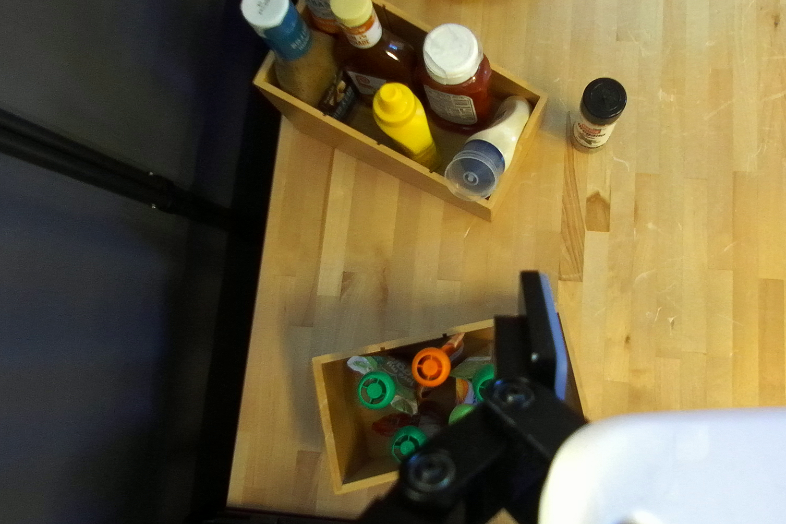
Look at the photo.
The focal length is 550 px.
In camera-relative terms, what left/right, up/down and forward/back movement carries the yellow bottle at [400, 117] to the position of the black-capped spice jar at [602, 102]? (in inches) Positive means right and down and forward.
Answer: [7.9, -0.9, 1.3]
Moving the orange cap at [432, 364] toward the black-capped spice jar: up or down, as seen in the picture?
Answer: up
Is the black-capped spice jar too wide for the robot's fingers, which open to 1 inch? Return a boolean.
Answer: true
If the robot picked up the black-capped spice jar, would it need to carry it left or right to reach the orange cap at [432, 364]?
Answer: left
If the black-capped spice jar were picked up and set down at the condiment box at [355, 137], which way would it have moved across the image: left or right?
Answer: left
